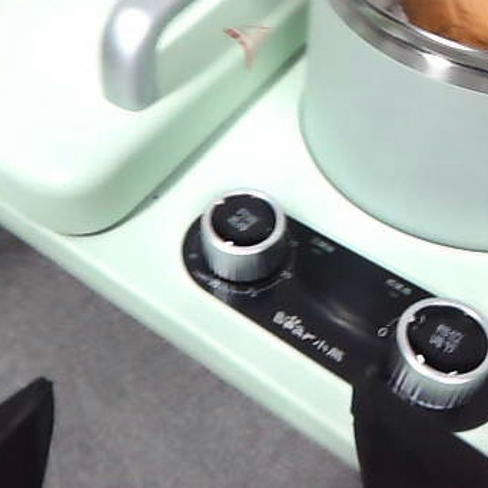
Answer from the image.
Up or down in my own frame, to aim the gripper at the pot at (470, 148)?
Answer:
Up
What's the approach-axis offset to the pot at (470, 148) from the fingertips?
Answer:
11.3 centimetres
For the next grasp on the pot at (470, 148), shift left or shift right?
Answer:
Right
